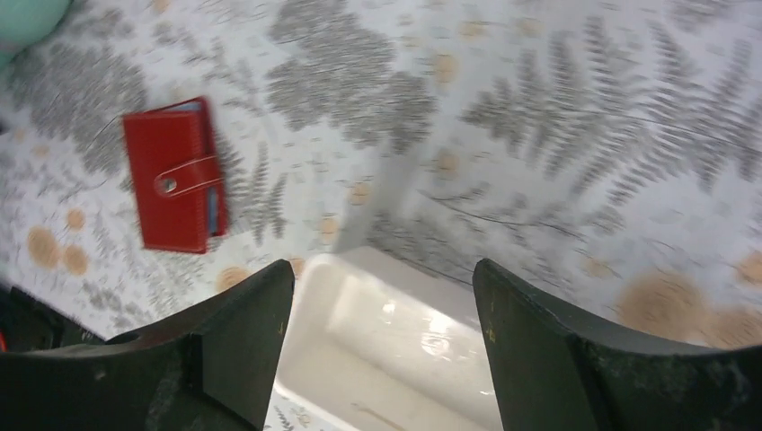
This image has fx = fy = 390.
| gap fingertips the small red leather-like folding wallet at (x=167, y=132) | 216 millimetres |
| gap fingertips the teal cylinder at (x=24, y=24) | 345 millimetres |
